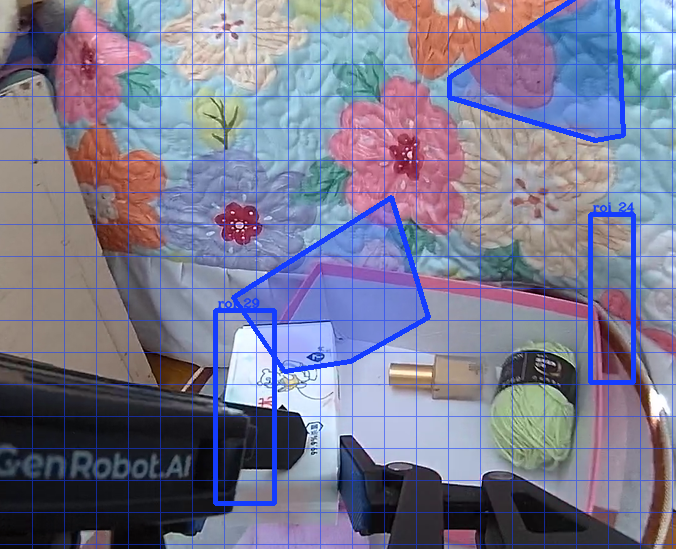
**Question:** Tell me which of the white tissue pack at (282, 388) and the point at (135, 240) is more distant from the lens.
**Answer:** the point at (135, 240)

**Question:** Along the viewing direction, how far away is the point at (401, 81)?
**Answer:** around 15 inches

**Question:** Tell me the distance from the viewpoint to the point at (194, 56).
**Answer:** around 17 inches

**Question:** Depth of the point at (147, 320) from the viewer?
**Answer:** around 22 inches

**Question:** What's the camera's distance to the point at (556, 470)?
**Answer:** around 14 inches

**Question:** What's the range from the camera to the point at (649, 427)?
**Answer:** around 13 inches

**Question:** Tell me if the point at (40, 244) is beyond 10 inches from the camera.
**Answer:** yep

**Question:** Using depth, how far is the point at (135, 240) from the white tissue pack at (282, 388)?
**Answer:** around 16 inches

